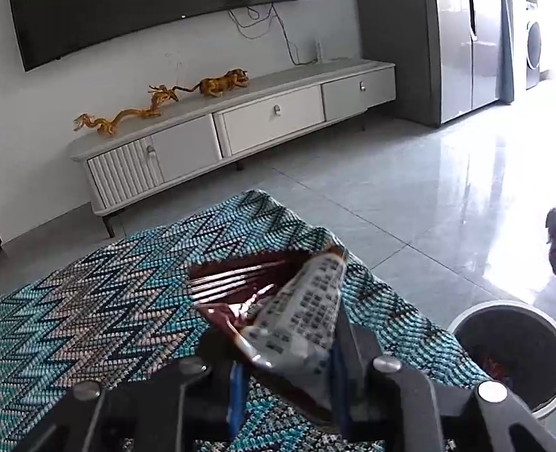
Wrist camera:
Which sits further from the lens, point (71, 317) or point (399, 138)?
Point (399, 138).
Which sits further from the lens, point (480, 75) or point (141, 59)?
Point (480, 75).
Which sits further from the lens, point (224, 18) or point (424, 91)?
Point (424, 91).
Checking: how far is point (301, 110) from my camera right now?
Approximately 1.71 m.
